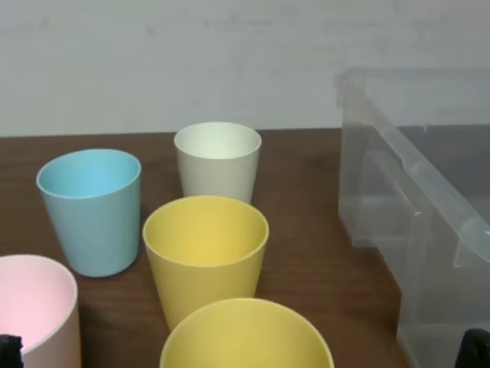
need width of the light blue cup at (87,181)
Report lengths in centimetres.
6.6
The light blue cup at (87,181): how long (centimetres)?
10.0
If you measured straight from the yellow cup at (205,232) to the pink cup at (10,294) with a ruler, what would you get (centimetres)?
12.8
